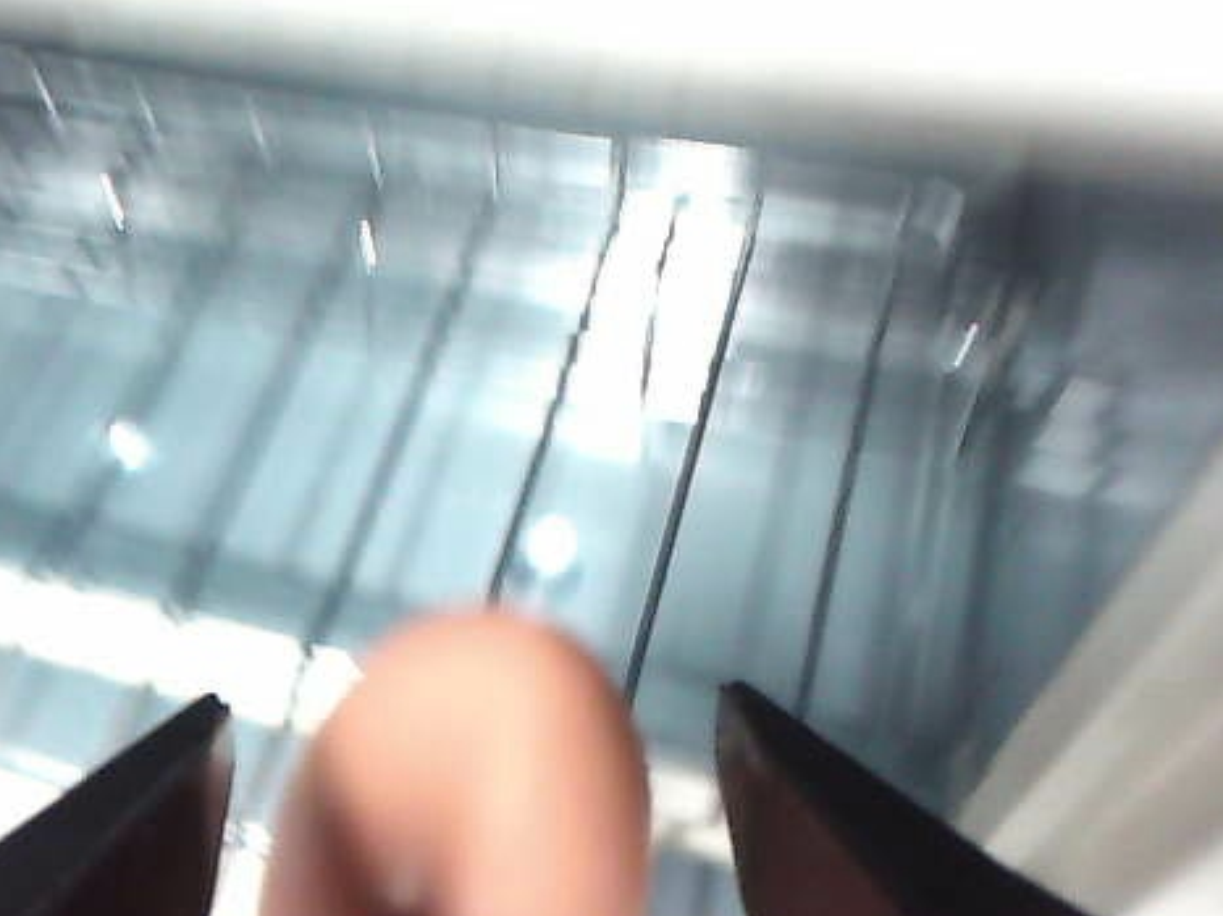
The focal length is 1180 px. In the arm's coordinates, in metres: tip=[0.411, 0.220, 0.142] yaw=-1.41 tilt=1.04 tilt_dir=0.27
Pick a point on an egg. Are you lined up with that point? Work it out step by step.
Egg: at (455, 854)
Going straight down, the gripper lands at: (481, 726)
Error right in the picture ~ -0.002 m
Error up in the picture ~ -0.014 m
Picture right, in the arm's axes = (cos(yaw), sin(yaw)) = (cos(-1.41), sin(-1.41)) = (0.160, -0.987)
Picture up, in the arm's axes = (-sin(yaw), cos(yaw)) = (0.987, 0.160)
Move = error right * picture right + error up * picture up = -0.002 * (0.160, -0.987) + (-0.014) * (0.987, 0.160) = (-0.014, 0.000) m
New position = tip + move = (0.411, 0.220) + (-0.014, 0.000) = (0.397, 0.220) m
Distance to move = sqrt((-0.014)**2 + 0.000**2) = 0.014 m
Lined up (within 0.02 m)? 0.014 < 0.02, so yes
